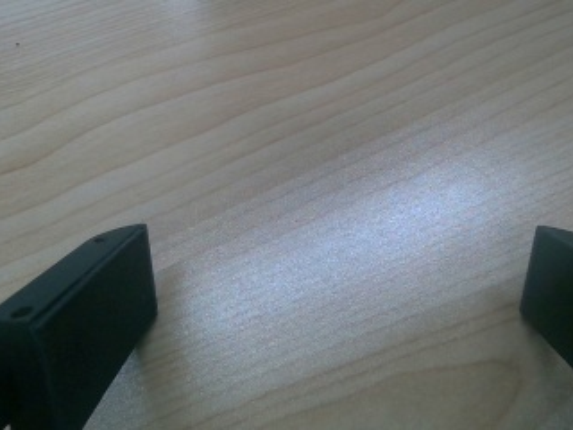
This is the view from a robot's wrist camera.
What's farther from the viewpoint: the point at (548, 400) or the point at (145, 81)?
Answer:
the point at (145, 81)
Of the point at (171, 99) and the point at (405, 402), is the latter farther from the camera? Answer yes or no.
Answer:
no
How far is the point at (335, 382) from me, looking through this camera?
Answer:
~91 millimetres
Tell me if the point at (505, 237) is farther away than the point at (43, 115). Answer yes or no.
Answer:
no
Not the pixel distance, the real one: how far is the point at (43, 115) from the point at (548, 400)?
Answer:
~166 millimetres
